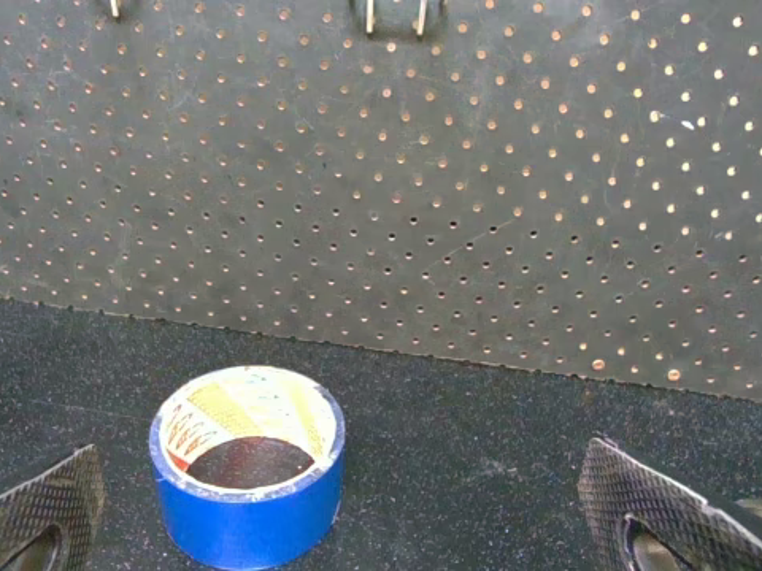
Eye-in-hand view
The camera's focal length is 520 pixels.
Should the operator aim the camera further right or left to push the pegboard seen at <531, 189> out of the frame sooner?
Left.
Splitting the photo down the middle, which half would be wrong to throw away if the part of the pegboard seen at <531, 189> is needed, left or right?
Right.
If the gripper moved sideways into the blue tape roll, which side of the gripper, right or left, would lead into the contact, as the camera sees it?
Left.
